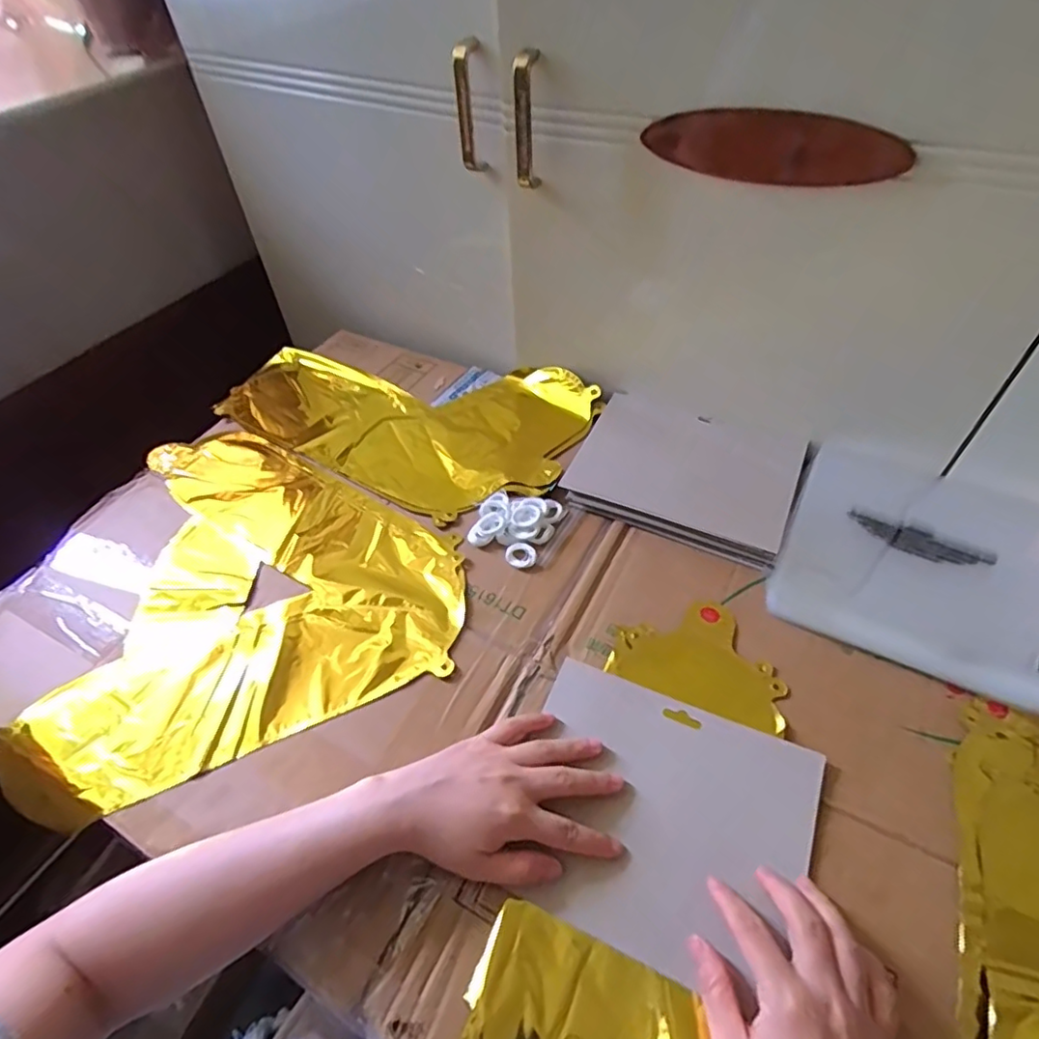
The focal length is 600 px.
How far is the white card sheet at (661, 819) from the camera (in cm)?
40.3
